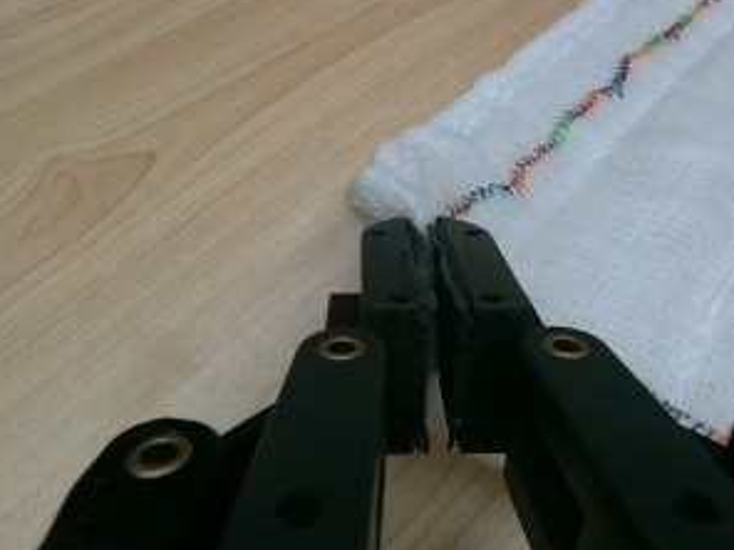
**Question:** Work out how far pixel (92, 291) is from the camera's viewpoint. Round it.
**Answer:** approx. 0.13 m

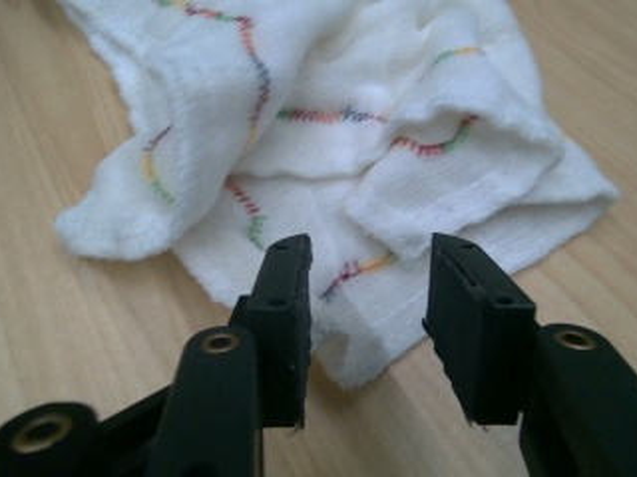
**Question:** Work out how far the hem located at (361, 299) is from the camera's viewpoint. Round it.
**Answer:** approx. 0.14 m

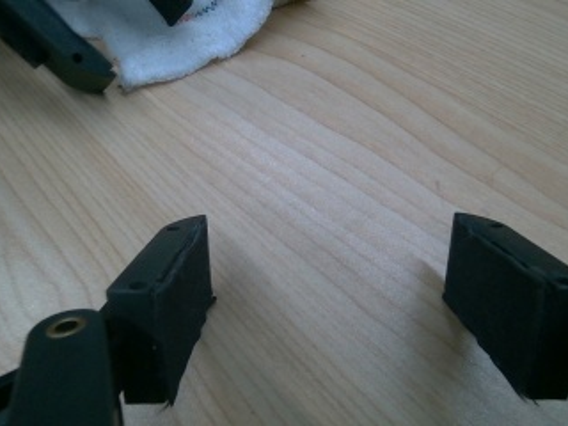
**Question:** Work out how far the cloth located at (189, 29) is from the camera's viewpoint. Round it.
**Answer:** approx. 0.16 m

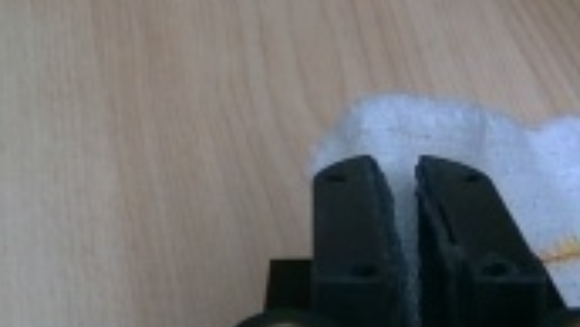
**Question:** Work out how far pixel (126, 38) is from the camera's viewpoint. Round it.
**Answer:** approx. 0.15 m

